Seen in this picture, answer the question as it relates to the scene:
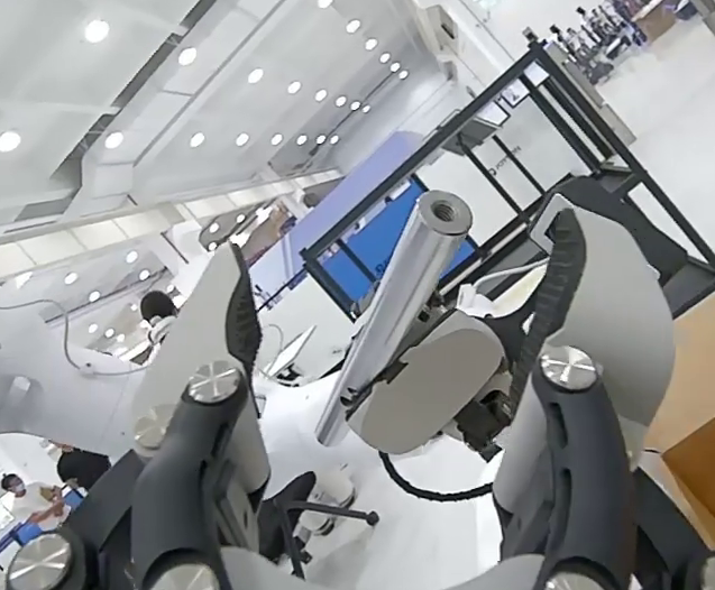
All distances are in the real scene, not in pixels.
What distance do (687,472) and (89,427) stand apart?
0.478m

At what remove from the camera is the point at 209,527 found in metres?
0.073

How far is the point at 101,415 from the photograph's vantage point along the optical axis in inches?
19.45

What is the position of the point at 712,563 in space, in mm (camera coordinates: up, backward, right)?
(-37, -71, 47)

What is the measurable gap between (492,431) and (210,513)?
178mm

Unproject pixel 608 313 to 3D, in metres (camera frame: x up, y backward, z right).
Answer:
(-0.004, -0.090, 0.042)

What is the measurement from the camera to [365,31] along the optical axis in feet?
17.947

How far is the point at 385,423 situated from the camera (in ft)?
0.661

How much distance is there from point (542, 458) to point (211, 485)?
0.047 m

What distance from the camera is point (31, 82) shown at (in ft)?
13.122

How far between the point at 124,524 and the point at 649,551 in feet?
0.236

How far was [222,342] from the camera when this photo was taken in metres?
0.100

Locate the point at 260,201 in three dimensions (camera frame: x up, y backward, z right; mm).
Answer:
(914, -5622, -1041)

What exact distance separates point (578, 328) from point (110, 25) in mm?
4831

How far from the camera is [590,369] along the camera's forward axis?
0.276 ft

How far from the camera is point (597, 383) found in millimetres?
82

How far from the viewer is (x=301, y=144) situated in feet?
19.332
